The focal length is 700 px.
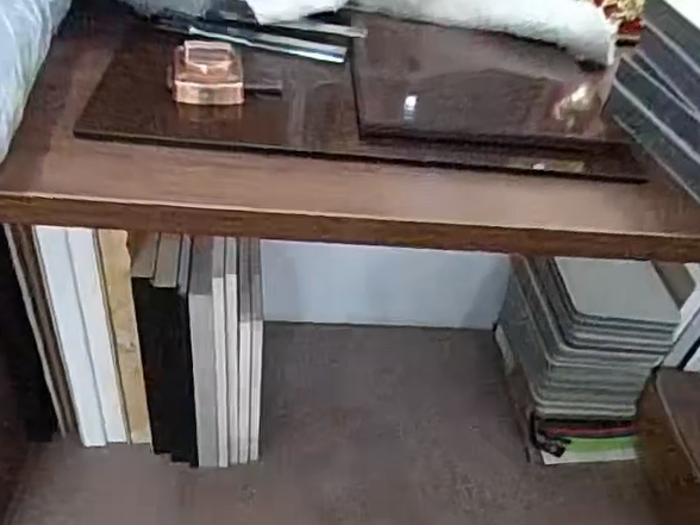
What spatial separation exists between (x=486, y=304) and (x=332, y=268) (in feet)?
0.585

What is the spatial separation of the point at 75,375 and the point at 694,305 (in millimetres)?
546

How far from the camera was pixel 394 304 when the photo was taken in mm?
805

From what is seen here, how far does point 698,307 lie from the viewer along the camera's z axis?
0.634 meters

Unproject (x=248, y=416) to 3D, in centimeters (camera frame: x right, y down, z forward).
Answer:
(-8.7, 13.2, 59.6)

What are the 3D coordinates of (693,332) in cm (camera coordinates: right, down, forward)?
(31.6, 6.5, 64.4)

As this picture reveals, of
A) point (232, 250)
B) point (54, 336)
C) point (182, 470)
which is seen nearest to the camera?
point (232, 250)

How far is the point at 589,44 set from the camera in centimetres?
47.9

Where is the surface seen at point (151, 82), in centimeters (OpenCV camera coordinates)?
(-11.2, -10.1, 40.6)

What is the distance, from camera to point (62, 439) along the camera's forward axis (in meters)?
0.643

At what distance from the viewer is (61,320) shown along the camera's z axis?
0.548m

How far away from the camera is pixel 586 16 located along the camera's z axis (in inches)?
18.83

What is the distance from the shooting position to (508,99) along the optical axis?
581mm

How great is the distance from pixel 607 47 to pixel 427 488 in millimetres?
406

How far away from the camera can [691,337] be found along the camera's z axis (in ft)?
2.123

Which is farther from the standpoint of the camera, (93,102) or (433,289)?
(433,289)

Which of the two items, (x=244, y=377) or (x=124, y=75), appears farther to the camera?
(x=244, y=377)

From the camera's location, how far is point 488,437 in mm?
682

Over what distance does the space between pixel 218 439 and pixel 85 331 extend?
5.73 inches

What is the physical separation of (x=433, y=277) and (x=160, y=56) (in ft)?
1.471

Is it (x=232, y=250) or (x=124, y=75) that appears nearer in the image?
(x=124, y=75)

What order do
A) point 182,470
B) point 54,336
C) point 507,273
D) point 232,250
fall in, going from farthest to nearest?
point 507,273 > point 182,470 > point 54,336 > point 232,250

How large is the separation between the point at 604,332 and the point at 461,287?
7.62 inches
